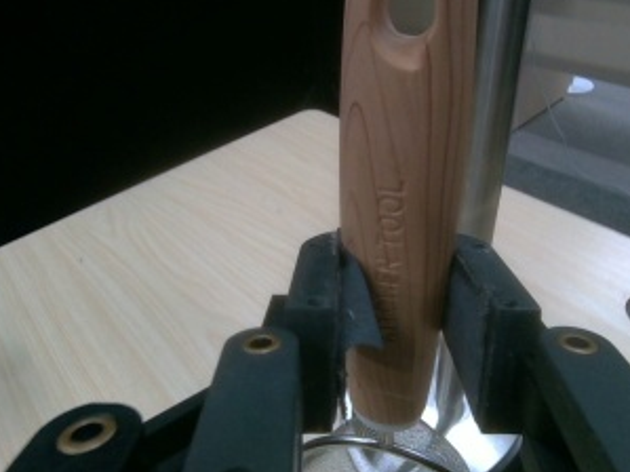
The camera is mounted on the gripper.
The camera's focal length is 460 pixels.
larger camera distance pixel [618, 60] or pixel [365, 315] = Pixel [618, 60].
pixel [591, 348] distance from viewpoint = 6.7 cm.
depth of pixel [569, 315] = 35.9 cm.
